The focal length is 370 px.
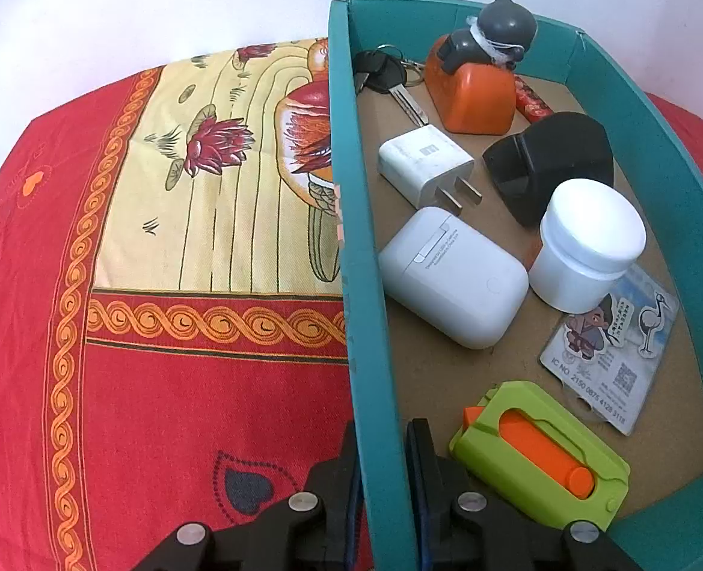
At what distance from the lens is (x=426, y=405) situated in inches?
5.06

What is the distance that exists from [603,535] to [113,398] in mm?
181

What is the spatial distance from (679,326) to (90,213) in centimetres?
34.3

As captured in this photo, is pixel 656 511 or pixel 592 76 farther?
pixel 592 76

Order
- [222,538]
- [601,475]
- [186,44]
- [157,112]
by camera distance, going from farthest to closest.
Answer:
[186,44] → [157,112] → [601,475] → [222,538]

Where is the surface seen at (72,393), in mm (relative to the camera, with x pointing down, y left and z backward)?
(46, 136, -134)

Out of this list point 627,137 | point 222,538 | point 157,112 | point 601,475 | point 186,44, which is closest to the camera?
point 222,538

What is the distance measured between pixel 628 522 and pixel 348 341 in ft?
0.475

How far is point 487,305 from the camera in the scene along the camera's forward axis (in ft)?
0.401

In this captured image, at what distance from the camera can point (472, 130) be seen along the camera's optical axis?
0.608 ft

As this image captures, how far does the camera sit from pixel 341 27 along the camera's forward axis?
163mm

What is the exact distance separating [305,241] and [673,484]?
0.699ft

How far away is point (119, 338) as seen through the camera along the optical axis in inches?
5.72

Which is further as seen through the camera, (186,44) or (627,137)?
(186,44)

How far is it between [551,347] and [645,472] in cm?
7.9

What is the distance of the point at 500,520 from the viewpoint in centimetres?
6.3

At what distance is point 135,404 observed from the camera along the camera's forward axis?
132mm

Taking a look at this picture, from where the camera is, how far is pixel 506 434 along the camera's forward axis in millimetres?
107

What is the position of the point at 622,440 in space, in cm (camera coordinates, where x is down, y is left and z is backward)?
(6.4, -11.7, -11.7)

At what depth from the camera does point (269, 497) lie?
11.6 centimetres

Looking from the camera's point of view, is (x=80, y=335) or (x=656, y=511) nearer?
(x=656, y=511)

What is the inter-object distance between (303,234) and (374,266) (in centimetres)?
7.7

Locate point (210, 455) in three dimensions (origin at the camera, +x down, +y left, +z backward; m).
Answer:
(0.064, 0.056, -0.123)
